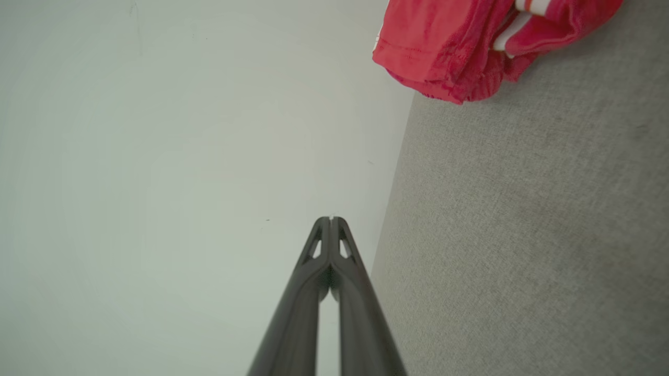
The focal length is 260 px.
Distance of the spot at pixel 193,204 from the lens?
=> 41.7 cm
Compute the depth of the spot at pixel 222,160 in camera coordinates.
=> 40.6 cm
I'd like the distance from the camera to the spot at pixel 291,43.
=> 37.5 cm
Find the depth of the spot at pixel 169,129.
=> 39.6 cm
